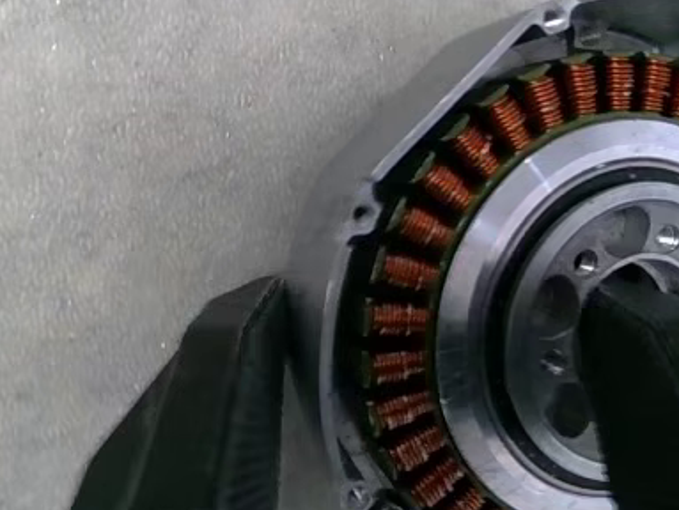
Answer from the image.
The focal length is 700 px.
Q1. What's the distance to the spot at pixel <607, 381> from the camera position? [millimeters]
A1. About 88 mm.

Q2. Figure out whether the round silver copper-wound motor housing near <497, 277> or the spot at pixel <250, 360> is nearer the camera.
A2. The spot at pixel <250, 360>.

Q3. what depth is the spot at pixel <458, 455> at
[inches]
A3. About 4.0 in.

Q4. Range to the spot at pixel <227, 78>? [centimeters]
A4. About 11.1 cm.

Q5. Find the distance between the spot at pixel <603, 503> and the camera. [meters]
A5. About 0.105 m.

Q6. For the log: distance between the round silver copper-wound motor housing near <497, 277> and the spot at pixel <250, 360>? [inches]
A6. About 1.5 in.

